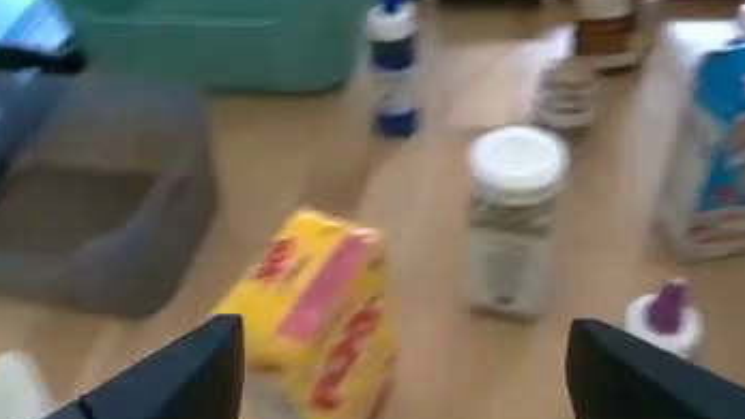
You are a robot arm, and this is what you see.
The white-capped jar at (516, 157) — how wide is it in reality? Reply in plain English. The breadth of the white-capped jar at (516, 157) is about 0.039 m.
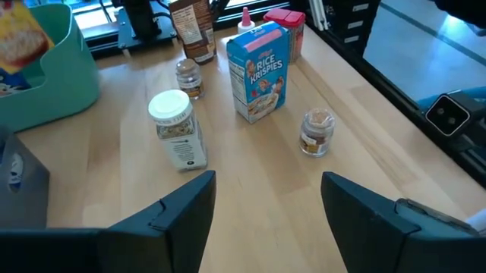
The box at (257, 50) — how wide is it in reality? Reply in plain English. The breadth of the box at (257, 50) is about 0.082 m.
